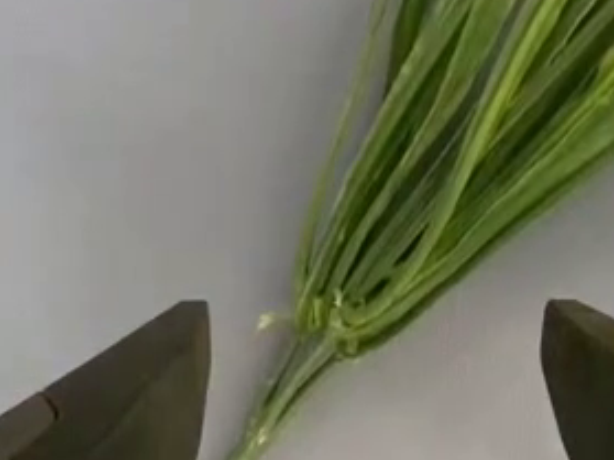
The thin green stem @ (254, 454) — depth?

Maybe 15.1 centimetres.

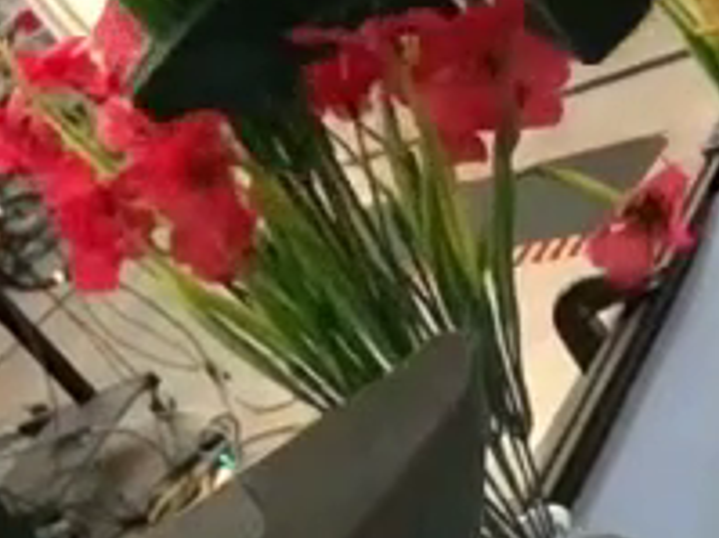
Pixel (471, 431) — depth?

Maybe 9.4 centimetres.

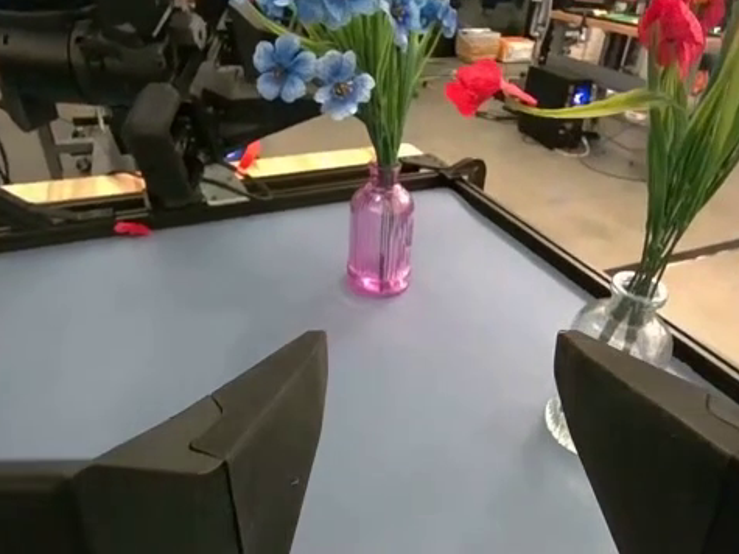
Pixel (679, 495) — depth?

Maybe 6.6 centimetres.

